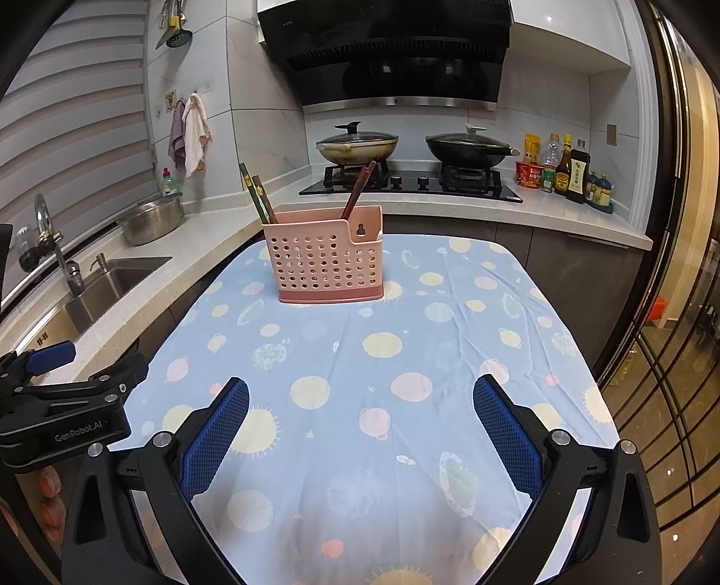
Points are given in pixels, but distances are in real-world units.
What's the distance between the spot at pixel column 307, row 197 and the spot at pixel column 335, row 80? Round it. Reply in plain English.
The 3D distance between the spot at pixel column 307, row 197 and the spot at pixel column 335, row 80 comes to 61 cm.
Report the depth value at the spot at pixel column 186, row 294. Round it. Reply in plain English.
The spot at pixel column 186, row 294 lies at roughly 51 cm from the camera.
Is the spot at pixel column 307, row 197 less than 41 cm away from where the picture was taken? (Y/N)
N
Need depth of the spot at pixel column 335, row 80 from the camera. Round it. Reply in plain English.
The image puts the spot at pixel column 335, row 80 at a depth of 92 cm.
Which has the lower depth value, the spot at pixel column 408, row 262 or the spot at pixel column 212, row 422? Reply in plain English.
Between the spot at pixel column 408, row 262 and the spot at pixel column 212, row 422, the one more in the foreground is the spot at pixel column 212, row 422.
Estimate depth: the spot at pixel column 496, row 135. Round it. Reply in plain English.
Judging by eye, the spot at pixel column 496, row 135 is 100 cm from the camera.
